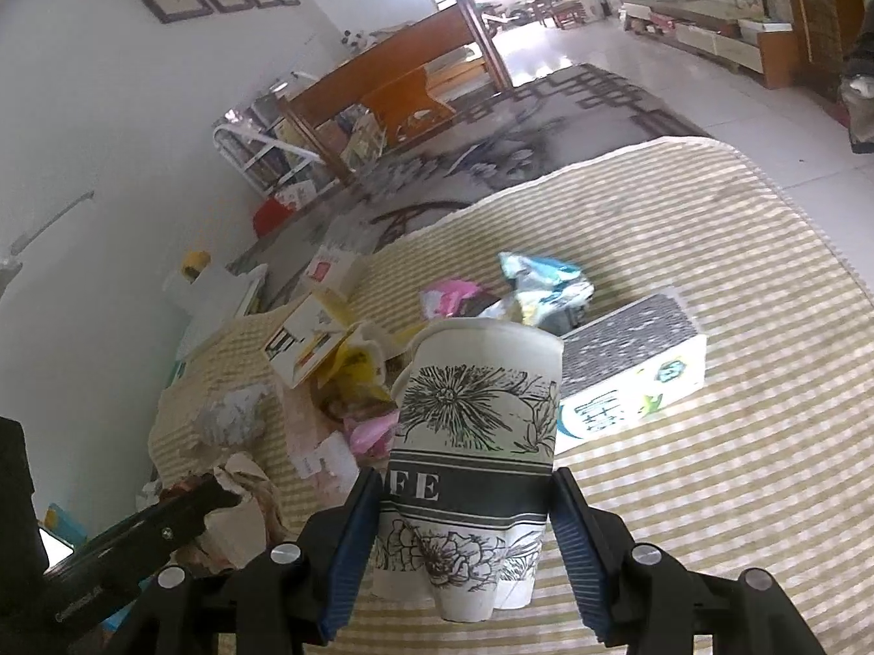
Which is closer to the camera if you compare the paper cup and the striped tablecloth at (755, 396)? the paper cup
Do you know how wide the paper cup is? 1.8 inches
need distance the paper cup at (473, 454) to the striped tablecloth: 7.1 inches
